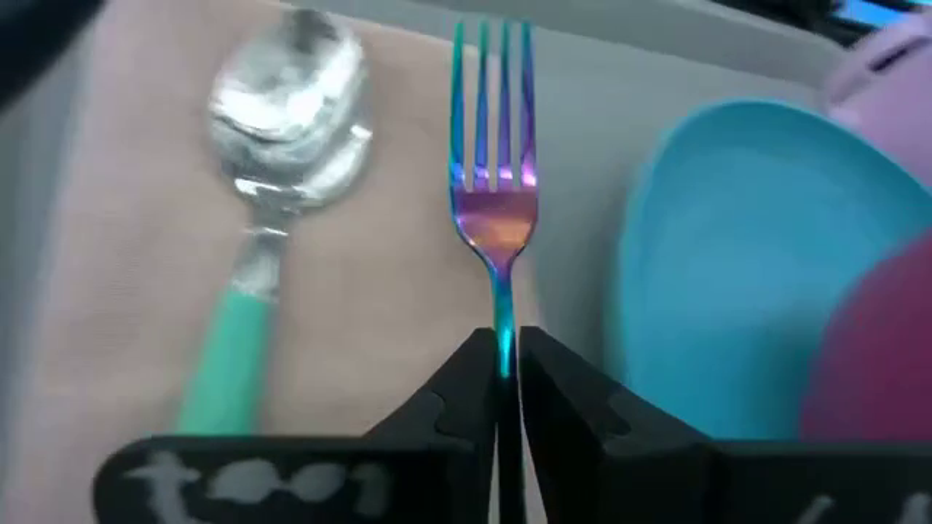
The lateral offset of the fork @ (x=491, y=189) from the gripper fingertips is 0.4 cm to the left.
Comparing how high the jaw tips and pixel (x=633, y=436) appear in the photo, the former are higher.
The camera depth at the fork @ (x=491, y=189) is 12.3 cm.
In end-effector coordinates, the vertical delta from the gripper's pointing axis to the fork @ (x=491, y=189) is 3.2 cm up.
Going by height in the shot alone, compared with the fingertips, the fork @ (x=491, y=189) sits higher.
